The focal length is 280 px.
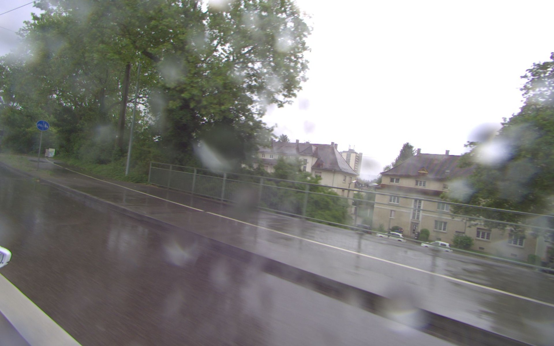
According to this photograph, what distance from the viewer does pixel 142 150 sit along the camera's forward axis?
66.5 ft

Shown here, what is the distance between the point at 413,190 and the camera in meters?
49.0

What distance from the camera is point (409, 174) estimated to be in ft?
166

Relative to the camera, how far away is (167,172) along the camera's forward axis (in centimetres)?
1692

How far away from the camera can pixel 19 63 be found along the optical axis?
22.7 metres

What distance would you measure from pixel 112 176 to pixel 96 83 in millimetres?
12272

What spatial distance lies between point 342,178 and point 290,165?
41577mm

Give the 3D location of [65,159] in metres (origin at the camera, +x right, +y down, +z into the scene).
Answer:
(-24.35, -2.33, 32.66)

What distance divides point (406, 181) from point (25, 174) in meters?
50.5

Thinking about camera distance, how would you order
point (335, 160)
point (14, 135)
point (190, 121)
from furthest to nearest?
point (335, 160), point (14, 135), point (190, 121)

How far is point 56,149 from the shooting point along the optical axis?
42845 mm

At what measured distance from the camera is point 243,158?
1590cm

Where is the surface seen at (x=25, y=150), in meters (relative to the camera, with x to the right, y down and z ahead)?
(-38.55, -4.43, 43.46)

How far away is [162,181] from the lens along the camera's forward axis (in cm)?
1699

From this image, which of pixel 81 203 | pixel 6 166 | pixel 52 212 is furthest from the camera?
pixel 6 166

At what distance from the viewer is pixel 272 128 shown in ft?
55.1

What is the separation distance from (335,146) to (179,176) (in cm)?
5298

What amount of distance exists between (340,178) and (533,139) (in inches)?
1496

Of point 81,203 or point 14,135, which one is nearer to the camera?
point 81,203

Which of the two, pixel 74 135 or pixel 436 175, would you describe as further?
pixel 436 175

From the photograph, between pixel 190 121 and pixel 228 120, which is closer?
pixel 190 121

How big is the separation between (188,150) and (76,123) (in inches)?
1032

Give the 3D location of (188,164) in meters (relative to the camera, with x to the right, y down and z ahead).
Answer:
(-5.30, -0.92, 16.82)
